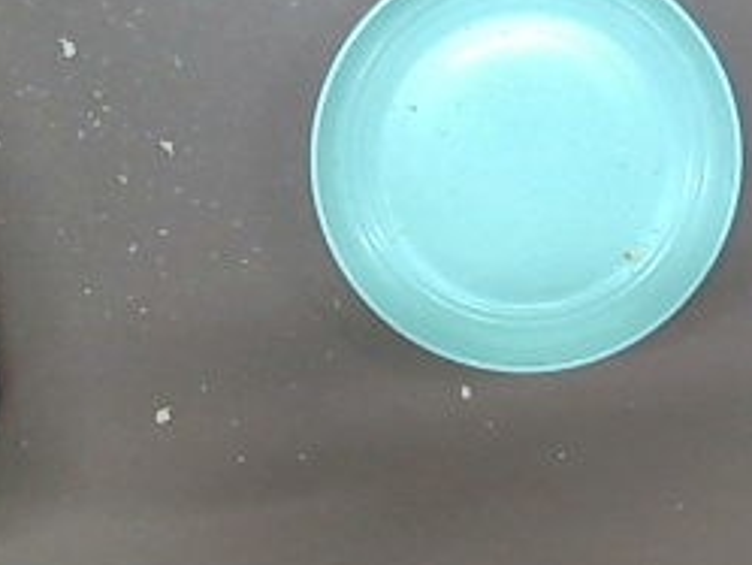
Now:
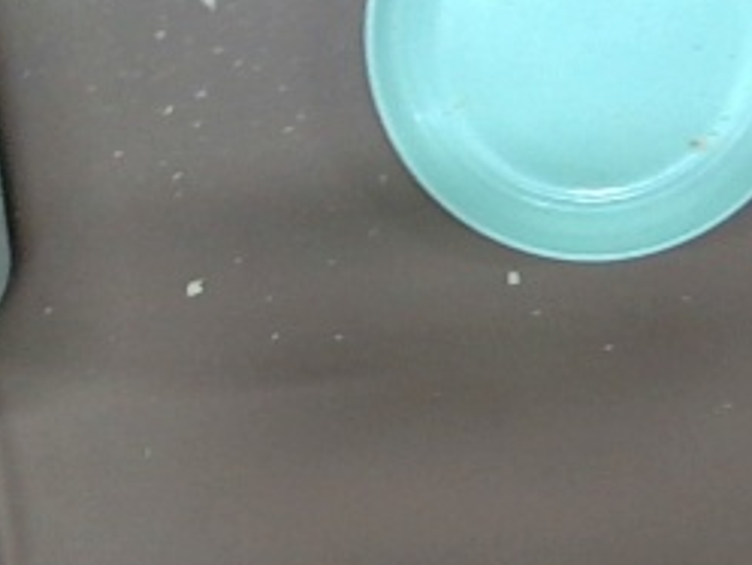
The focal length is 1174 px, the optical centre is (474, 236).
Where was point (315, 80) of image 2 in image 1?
[269, 213]
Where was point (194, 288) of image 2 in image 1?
[163, 416]
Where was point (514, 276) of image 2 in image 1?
[466, 390]
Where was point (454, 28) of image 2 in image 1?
[395, 160]
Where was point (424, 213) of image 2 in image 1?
[377, 333]
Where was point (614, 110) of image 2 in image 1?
[550, 228]
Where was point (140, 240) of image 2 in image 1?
[110, 372]
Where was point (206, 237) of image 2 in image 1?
[173, 366]
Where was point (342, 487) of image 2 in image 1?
out of view
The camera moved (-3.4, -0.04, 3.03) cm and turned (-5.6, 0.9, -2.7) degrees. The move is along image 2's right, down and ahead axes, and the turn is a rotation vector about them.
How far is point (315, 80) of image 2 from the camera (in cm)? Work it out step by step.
In image 1: (269, 213)
Lens distortion: small
Corrected for the turn = (269, 213) rotated by (5.6, -0.9, 2.7) degrees = (252, 87)
Disparity in x = 252 - 315 = -63 px
Pixels from centre = 252 - 474 = -222 px
Depth = (focal length * move right - pixels from centre * move ahead) / disparity = (1174 * (-3.4) - (-222) * 3.03) / (-63) = (-3991.6 - (-672.66)) / (-63) = -3318.94 / (-63) = 52.7 cm
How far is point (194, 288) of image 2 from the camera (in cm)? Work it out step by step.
In image 1: (163, 416)
Lens distortion: small
Corrected for the turn = (163, 416) rotated by (5.6, -0.9, 2.7) degrees = (141, 285)
Disparity in x = 141 - 194 = -53 px
Pixels from centre = 141 - 474 = -333 px
Depth = (focal length * move right - pixels from centre * move ahead) / disparity = (1174 * (-3.4) - (-333) * 3.03) / (-53) = (-3991.6 - (-1008.99)) / (-53) = -2982.61 / (-53) = 56.3 cm
